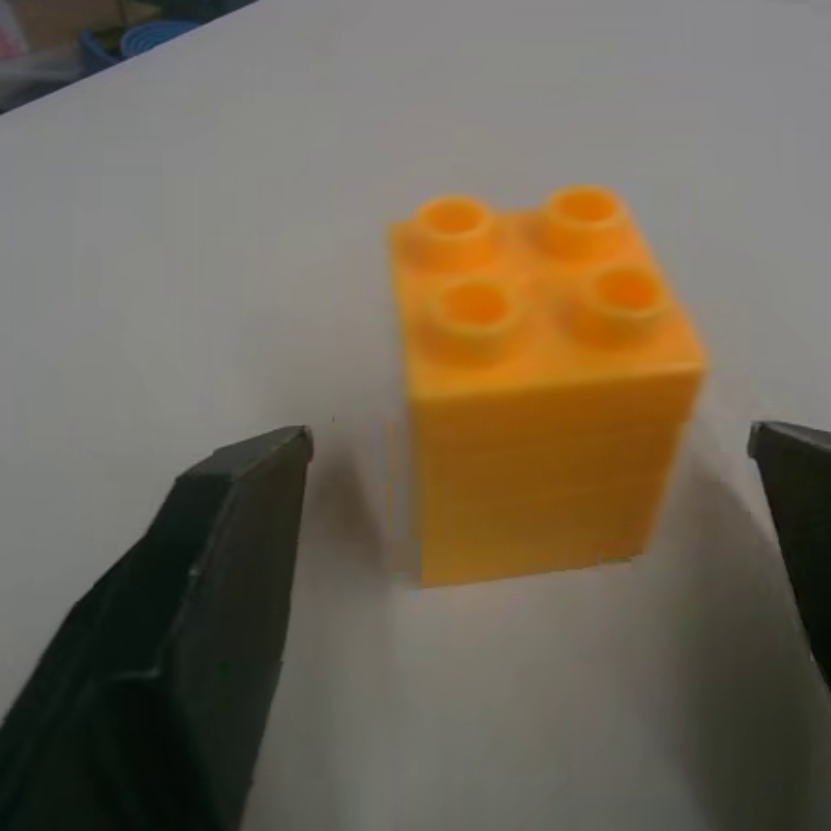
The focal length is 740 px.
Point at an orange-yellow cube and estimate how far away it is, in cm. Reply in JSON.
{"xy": [548, 346], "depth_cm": 8.0}
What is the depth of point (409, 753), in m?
0.083
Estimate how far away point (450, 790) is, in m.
0.080
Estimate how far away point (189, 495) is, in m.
0.071
